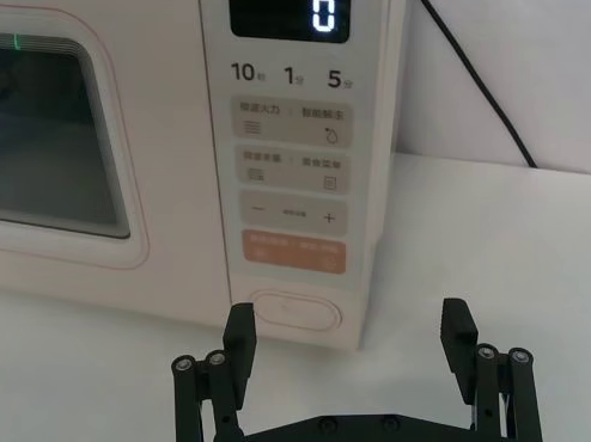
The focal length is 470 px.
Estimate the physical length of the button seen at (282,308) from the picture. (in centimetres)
It's 5.4 cm long.
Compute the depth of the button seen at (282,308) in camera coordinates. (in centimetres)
I'd estimate 28.6 cm.
